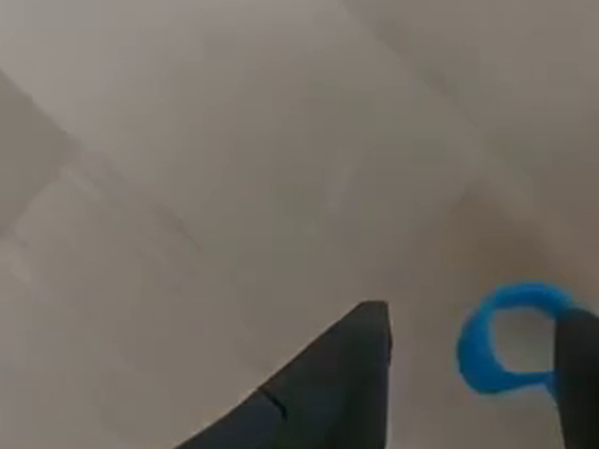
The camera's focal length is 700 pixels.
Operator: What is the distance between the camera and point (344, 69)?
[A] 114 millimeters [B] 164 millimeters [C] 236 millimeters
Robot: A
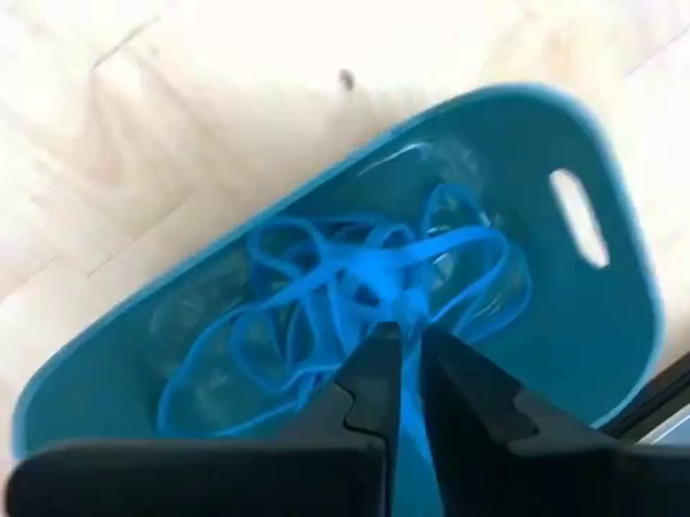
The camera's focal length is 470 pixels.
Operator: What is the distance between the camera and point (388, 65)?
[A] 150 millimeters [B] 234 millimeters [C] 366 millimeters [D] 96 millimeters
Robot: A
